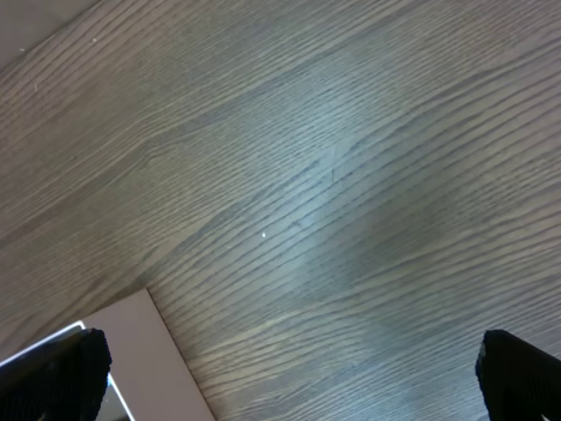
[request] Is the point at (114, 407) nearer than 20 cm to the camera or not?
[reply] no
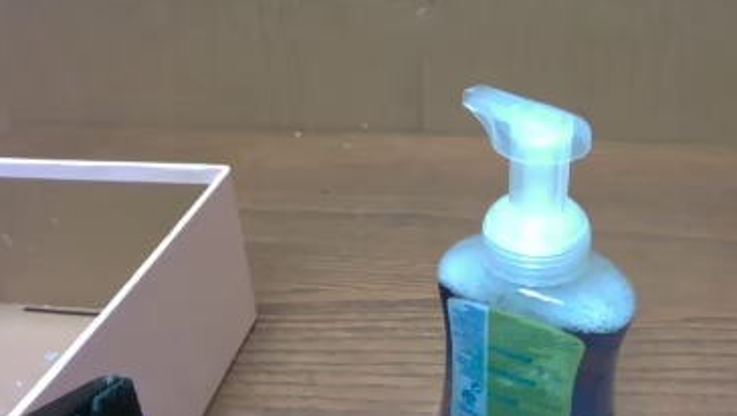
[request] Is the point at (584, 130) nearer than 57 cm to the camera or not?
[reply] yes
